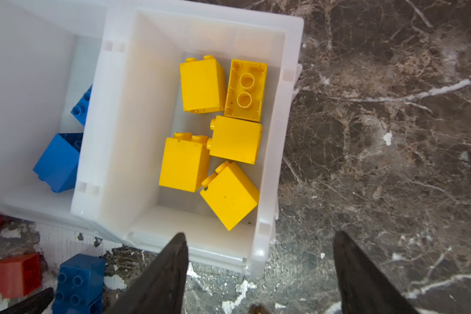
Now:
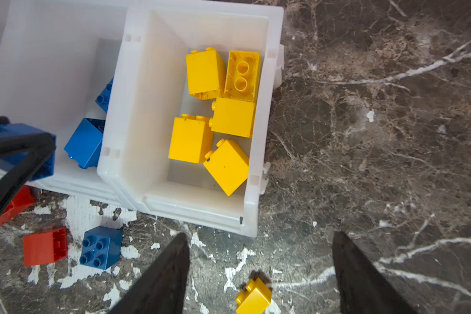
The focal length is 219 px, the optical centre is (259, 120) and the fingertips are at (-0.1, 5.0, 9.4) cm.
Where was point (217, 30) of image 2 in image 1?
[218, 36]
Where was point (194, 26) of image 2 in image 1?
[191, 30]
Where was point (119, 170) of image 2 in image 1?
[99, 209]
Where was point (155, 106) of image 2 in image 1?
[142, 127]
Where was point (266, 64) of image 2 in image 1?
[282, 87]
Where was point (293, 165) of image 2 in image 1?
[300, 190]
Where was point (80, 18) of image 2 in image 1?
[49, 13]
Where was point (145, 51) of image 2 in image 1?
[130, 61]
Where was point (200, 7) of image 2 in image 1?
[200, 12]
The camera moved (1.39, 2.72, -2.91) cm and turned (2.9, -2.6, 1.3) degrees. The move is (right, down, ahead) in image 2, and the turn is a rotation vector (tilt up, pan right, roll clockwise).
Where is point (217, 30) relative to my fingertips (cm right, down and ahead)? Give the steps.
Same point in image 1: (218, 36)
Lens distortion: small
Without the rotation = (218, 36) rotated by (-2.9, 2.6, -1.3) degrees = (227, 50)
Shift in y = 50 - 30 = 20 px
Pixels from centre = 50 - 120 = -70 px
Depth = (focal length * move down - pixels from centre * move ahead) / shift = (219 * 2.72 - (-70) * (-2.91)) / 20 = (595.68 - 203.7) / 20 = 391.98 / 20 = 19.6 cm
Right of the camera ~ -3.8 cm
Down from the camera ~ -7.6 cm
From the fingertips = (right, down, depth) - fingertips = (-3.8, -7.6, 19.6) - (-0.1, 5.0, 9.4) = (-3.7, -12.6, 10.2) cm
Is that point where the fingertips would close? no
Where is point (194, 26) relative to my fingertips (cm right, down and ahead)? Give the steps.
Same point in image 1: (191, 30)
Lens distortion: small
Without the rotation = (191, 30) rotated by (-2.9, 2.6, -1.3) degrees = (201, 45)
Shift in y = 45 - 26 = 19 px
Pixels from centre = 45 - 120 = -75 px
Depth = (focal length * move down - pixels from centre * move ahead) / shift = (219 * 2.72 - (-75) * (-2.91)) / 19 = (595.68 - 218.25) / 19 = 377.43 / 19 = 19.9 cm
Right of the camera ~ -5.9 cm
Down from the camera ~ -8.1 cm
From the fingertips = (right, down, depth) - fingertips = (-5.9, -8.1, 19.9) - (-0.1, 5.0, 9.4) = (-5.8, -13.1, 10.5) cm
Is that point where the fingertips would close? no
